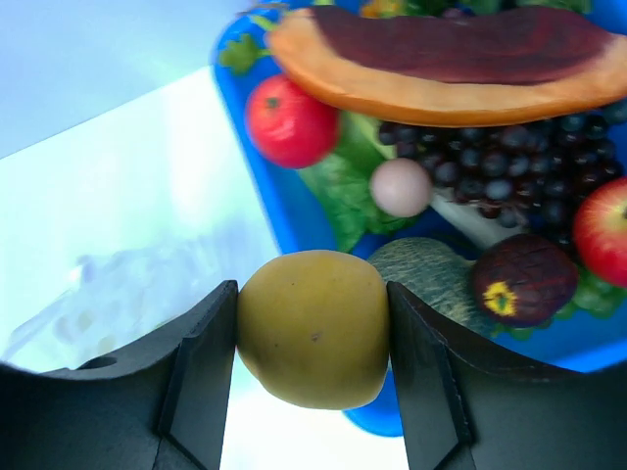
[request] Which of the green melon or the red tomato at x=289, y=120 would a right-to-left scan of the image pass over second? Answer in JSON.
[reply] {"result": "the red tomato"}
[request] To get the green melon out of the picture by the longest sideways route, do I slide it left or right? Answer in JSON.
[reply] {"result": "left"}
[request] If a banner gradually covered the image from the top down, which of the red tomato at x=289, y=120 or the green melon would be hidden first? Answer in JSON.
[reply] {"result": "the red tomato"}
